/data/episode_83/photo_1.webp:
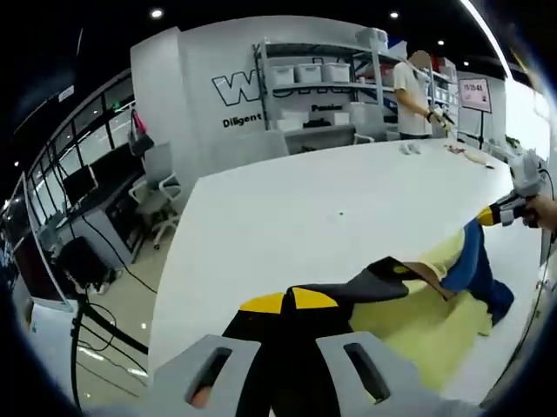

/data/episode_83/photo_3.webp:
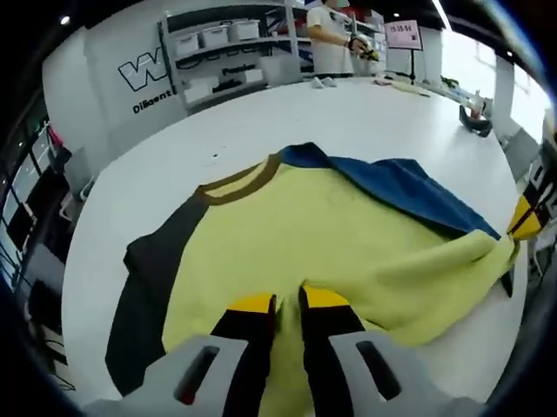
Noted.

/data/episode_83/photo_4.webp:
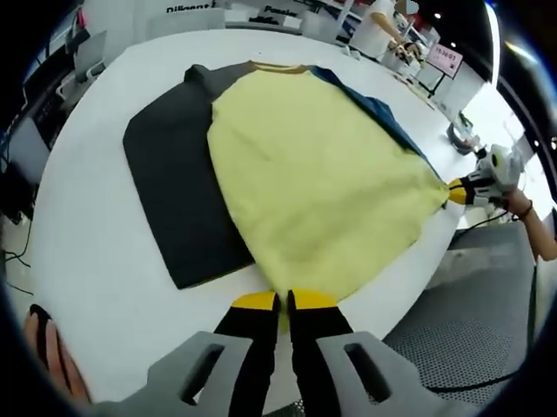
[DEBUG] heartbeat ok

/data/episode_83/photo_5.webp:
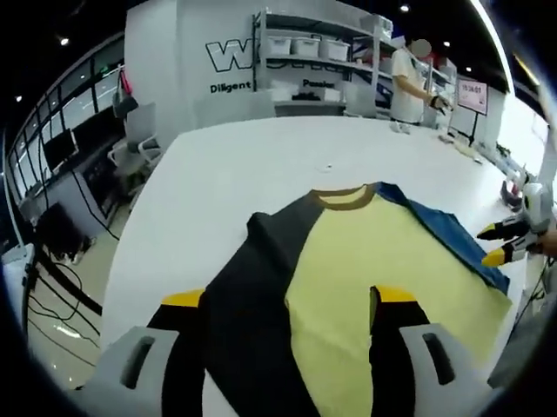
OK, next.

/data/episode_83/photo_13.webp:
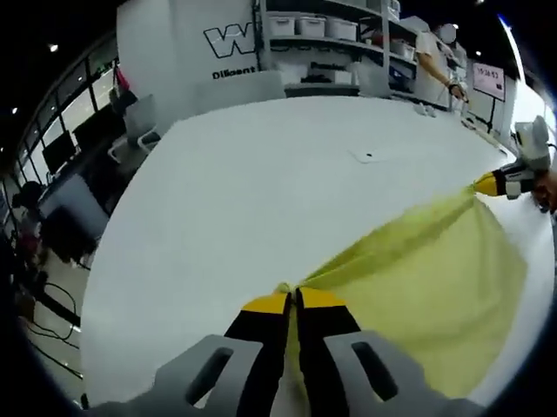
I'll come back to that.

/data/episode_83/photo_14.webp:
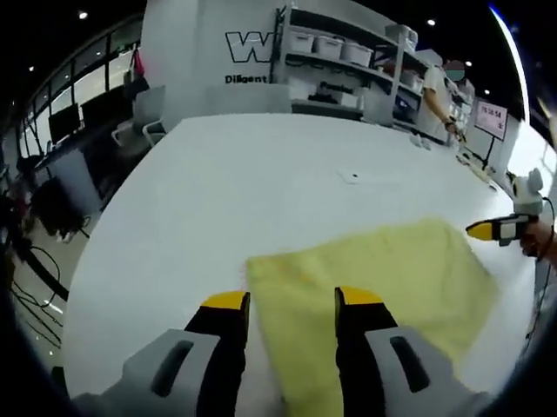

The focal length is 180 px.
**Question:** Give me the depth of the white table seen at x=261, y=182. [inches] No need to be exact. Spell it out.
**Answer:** twelve inches

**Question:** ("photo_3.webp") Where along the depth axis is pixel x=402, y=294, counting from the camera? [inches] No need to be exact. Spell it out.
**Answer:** four inches

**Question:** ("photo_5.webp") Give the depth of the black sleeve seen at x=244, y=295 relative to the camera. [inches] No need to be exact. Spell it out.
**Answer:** seven inches

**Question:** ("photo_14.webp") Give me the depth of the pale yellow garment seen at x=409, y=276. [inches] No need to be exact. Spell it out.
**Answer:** seven inches

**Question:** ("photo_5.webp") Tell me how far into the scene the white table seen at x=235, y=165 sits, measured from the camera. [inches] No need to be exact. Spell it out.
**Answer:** eighteen inches

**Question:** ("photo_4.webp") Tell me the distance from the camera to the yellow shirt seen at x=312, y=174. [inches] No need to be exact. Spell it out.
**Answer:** seven inches

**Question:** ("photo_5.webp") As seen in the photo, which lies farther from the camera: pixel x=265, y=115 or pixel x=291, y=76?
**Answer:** pixel x=291, y=76

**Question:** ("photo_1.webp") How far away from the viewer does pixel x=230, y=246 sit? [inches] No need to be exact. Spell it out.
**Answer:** seventeen inches

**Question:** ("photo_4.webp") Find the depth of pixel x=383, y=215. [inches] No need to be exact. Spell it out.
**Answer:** seven inches

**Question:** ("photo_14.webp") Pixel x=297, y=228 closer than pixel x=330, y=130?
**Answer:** yes

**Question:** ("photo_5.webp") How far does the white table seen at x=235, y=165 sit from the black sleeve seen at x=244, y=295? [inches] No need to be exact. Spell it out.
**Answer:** thirteen inches

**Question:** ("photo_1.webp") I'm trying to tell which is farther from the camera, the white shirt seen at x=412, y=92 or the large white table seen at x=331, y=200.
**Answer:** the white shirt

